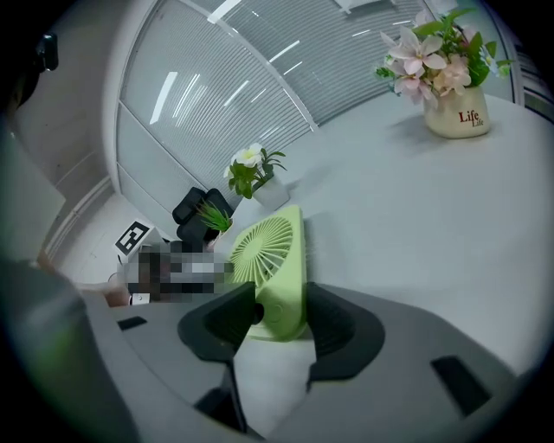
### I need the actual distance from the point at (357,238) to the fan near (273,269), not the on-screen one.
100 mm

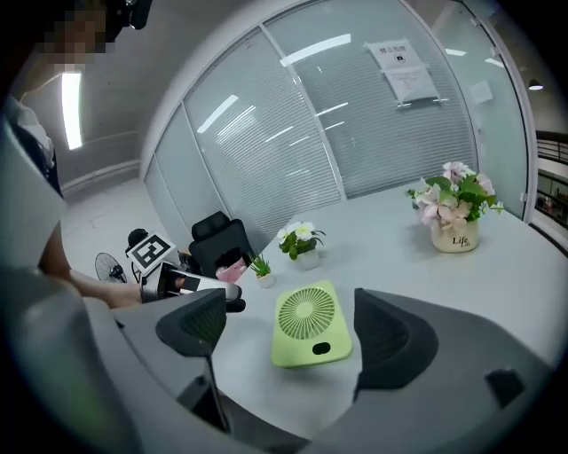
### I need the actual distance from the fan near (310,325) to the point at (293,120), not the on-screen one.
1039 mm

